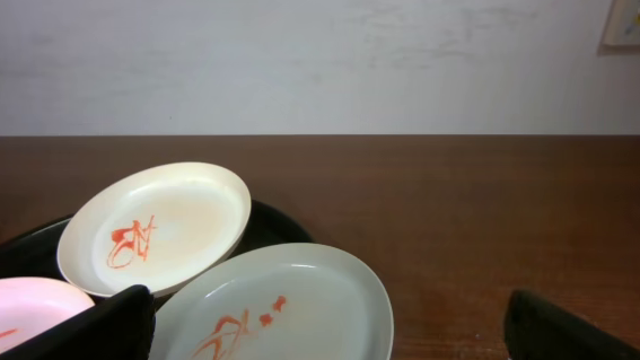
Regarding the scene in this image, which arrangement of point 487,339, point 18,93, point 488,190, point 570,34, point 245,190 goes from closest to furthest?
point 487,339, point 245,190, point 488,190, point 570,34, point 18,93

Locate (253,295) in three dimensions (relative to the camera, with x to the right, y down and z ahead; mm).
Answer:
(-55, 95, 305)

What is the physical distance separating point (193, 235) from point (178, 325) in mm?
115

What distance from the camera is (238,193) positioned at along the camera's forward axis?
40.9 centimetres

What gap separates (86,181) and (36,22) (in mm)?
286

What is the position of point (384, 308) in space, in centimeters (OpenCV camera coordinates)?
(4.7, 9.3, 26.5)

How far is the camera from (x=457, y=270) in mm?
342

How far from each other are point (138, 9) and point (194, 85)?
5.40 inches

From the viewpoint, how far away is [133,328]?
0.087 meters

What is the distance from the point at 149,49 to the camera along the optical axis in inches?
23.36

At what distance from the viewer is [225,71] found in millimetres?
600

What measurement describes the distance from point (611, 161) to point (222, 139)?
60.1 centimetres

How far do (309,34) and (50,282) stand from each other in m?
0.450

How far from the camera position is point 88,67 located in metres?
0.618

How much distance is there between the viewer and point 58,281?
0.317 meters

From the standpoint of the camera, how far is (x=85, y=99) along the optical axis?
64.9cm

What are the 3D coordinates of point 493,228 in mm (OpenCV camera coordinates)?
(188, 52, 392)

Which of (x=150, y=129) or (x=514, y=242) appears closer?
(x=514, y=242)

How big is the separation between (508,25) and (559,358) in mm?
568

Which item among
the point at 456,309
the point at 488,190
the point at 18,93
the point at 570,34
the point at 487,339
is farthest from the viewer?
the point at 18,93

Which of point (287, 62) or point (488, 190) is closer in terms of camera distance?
point (488, 190)

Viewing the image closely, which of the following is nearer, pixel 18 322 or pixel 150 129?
pixel 18 322

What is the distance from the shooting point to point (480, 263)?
0.348 meters
